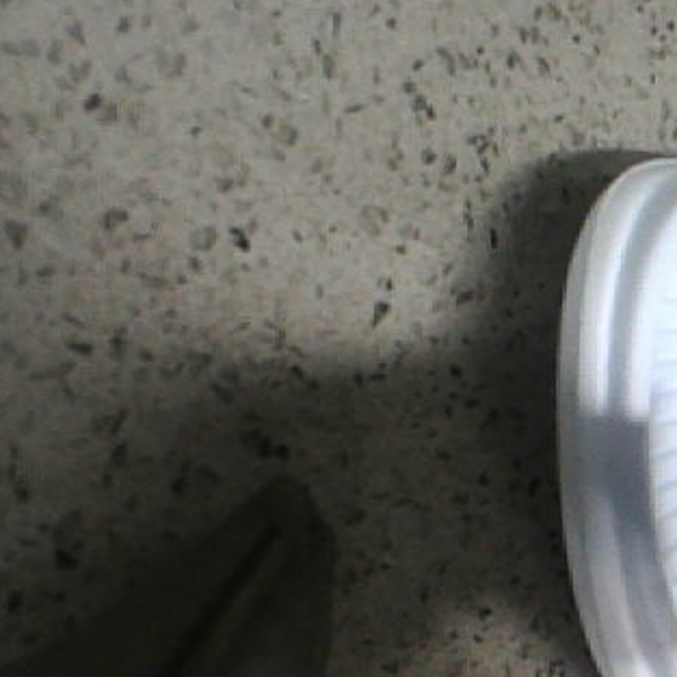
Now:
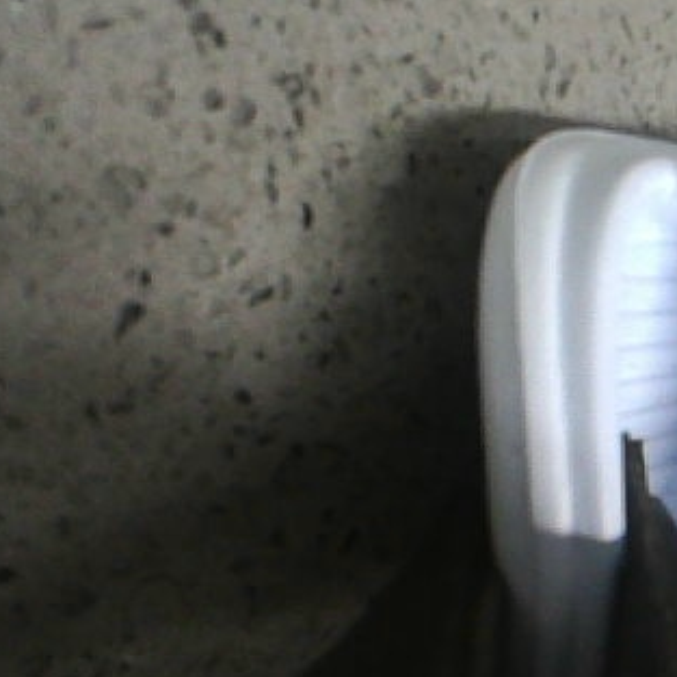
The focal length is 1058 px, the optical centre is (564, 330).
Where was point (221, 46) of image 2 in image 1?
[432, 118]
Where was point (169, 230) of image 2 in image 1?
[403, 250]
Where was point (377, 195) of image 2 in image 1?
[541, 221]
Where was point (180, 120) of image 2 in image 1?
[407, 172]
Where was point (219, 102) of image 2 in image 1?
[432, 158]
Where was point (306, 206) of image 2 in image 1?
[492, 230]
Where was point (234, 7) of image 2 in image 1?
[440, 90]
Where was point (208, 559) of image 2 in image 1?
[437, 489]
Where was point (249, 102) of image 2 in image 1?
[452, 157]
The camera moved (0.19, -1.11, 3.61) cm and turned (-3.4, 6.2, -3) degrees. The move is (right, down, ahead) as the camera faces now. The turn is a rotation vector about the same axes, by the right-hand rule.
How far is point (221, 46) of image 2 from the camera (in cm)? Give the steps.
Match in image 1: (432, 118)
Lens distortion: small
With the camera's turn undone = (432, 118) rotated by (3.4, -6.2, 3) degrees = (324, 37)
Shift in x = 324 − 221 = 103 px
Pixels from centre = 324 − 564 = -240 px
Depth = (focal length × move right − pixels from centre × move ahead) ÷ shift = (1058 × 0.19 − (-240) × 3.61) ÷ 103 = (201.02 − (-866.4)) ÷ 103 = 1067.42 ÷ 103 = 10.4 cm
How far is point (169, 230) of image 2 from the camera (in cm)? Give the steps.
Match in image 1: (403, 250)
Lens distortion: small
With the camera's turn undone = (403, 250) rotated by (3.4, -6.2, 3) degrees = (288, 172)
Shift in x = 288 − 169 = 119 px
Pixels from centre = 288 − 564 = -276 px
Depth = (focal length × move right − pixels from centre × move ahead) ÷ shift = (1058 × 0.19 − (-276) × 3.61) ÷ 119 = (201.02 − (-996.36)) ÷ 119 = 1197.38 ÷ 119 = 10.1 cm
